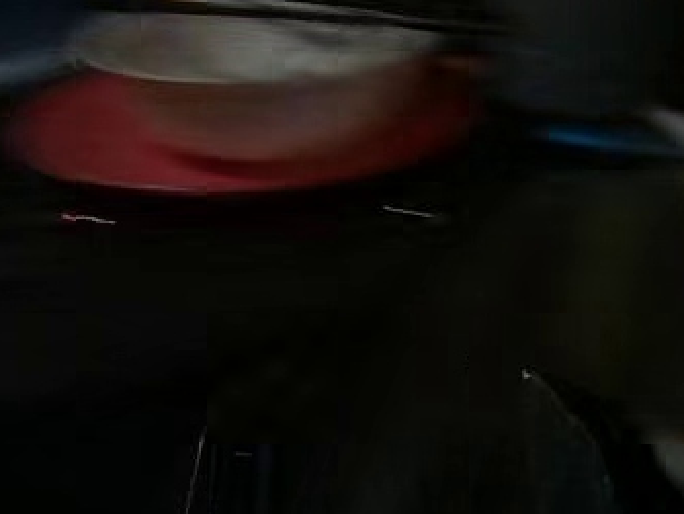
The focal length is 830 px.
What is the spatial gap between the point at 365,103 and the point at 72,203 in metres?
0.136

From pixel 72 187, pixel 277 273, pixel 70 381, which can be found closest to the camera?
pixel 70 381

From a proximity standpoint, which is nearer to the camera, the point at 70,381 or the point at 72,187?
the point at 70,381

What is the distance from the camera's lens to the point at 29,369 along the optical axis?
0.841 feet

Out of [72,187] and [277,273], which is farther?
[72,187]

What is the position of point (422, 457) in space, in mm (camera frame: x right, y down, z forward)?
(26, 67, 274)

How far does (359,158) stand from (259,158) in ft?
0.148

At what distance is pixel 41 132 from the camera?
1.298 ft

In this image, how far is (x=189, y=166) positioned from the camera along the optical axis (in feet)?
1.230

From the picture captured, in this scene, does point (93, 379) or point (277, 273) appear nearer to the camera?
point (93, 379)

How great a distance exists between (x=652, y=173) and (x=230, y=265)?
0.828 ft

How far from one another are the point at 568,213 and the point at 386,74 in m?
0.138

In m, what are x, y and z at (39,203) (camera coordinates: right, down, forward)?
(-0.134, -0.024, 0.365)

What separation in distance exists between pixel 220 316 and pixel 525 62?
0.749 feet

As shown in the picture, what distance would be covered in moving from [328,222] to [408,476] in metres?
0.118

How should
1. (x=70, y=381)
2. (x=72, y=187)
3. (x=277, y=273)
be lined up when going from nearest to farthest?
(x=70, y=381), (x=277, y=273), (x=72, y=187)

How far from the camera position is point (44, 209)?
36.0 centimetres

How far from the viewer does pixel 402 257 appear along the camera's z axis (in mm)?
321

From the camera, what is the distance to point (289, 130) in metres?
0.356

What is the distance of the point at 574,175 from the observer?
0.446 m

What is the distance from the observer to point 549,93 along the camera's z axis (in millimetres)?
425

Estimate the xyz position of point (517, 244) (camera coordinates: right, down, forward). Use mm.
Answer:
(85, -6, 403)

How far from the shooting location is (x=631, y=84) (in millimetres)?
425
